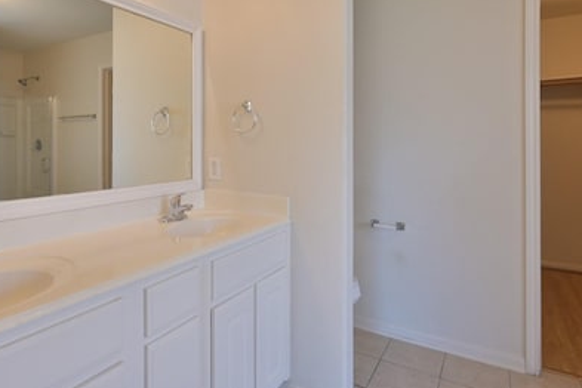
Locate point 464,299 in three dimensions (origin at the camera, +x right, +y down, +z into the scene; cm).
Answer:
(99, 59, 246)

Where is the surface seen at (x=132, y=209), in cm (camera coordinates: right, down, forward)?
(-76, 7, 170)

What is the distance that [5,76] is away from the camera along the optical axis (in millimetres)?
1230

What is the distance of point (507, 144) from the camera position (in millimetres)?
2245

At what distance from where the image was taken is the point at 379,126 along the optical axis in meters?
2.52

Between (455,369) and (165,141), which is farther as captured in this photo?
(455,369)

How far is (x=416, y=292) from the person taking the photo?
8.43 feet

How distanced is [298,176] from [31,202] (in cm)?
115

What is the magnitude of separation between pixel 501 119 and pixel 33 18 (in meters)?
2.39

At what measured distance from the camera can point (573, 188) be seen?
3.99 m

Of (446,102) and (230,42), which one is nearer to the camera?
(230,42)

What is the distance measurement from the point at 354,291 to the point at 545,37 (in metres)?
3.37

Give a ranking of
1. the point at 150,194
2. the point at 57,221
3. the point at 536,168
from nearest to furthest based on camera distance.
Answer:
1. the point at 57,221
2. the point at 150,194
3. the point at 536,168

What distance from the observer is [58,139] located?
1.42 meters

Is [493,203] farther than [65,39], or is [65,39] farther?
[493,203]

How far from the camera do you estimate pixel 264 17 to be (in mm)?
1811

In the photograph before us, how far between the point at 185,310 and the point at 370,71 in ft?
6.33

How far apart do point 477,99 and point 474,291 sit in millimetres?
1112

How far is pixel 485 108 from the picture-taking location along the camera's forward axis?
7.42ft

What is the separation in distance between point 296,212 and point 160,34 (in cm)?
115

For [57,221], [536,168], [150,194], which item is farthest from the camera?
[536,168]

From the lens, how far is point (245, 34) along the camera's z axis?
188cm

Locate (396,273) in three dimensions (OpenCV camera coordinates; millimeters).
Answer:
(645, 484, 2607)
